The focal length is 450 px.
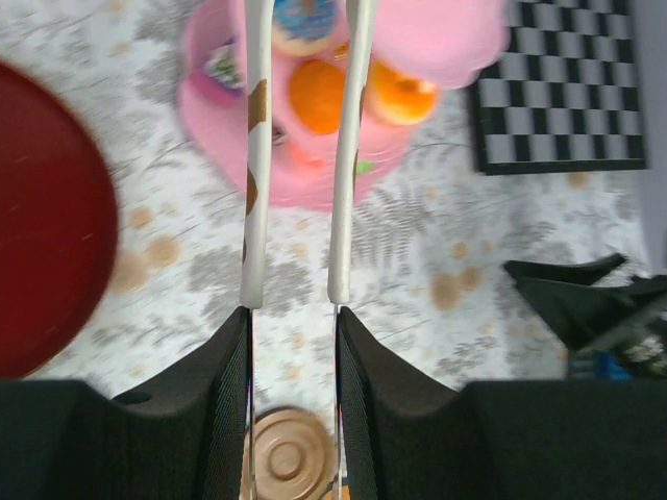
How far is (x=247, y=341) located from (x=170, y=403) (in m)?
0.044

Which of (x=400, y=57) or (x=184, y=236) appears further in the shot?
(x=184, y=236)

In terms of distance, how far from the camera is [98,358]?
40.0 centimetres

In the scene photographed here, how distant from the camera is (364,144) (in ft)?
1.324

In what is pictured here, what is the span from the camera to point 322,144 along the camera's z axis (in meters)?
0.385

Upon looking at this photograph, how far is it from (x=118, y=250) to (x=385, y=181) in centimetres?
30.2

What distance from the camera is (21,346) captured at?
0.372 meters

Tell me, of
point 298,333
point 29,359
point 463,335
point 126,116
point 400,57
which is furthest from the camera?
point 463,335

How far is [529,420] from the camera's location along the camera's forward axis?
1.32 inches

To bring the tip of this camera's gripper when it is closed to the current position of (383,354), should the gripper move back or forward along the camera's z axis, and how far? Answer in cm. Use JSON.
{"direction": "back", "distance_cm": 4.8}

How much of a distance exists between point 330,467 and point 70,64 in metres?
0.484

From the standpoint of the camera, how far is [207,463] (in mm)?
64

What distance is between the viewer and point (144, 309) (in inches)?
16.47

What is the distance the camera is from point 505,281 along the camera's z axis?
600 millimetres

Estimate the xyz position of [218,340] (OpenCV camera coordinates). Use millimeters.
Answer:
(-28, 22, 107)

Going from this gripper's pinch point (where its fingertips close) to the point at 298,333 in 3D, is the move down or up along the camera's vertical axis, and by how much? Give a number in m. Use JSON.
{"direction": "down", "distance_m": 0.070}

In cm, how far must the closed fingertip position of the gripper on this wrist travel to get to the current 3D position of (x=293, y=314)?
33.6

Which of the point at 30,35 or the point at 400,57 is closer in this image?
the point at 400,57

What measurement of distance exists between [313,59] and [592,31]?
502 mm

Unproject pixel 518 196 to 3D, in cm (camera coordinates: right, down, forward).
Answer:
(24.6, -7.2, 61.6)

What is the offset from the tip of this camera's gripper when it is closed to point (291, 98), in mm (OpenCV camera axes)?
(-23, -146, 223)

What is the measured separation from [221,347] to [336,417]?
0.420 metres

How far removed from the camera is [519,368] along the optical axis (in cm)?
60.1

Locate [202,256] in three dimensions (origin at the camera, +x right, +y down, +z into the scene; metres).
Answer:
(-0.132, 0.007, 0.443)

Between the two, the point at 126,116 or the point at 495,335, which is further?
the point at 495,335

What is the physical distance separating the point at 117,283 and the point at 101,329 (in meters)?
0.045

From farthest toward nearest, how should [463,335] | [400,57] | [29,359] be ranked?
[463,335]
[29,359]
[400,57]
